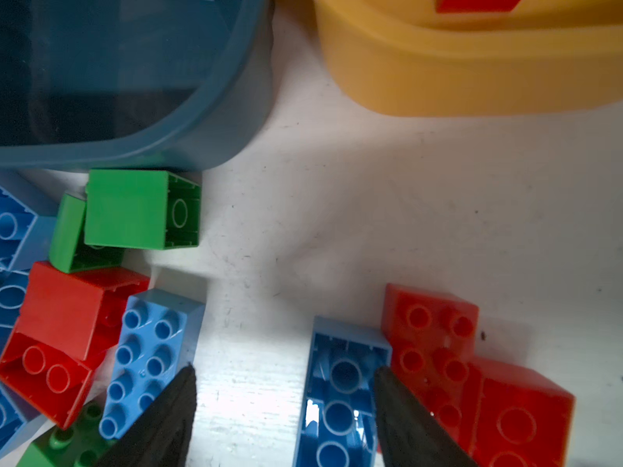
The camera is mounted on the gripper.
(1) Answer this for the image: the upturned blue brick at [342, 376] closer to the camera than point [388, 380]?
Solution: No.
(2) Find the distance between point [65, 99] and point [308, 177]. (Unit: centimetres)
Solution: My estimate is 14.5 cm.
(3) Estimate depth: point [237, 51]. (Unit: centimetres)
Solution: Depth: 6.8 cm.
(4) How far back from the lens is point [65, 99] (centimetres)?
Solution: Depth: 13.4 cm.
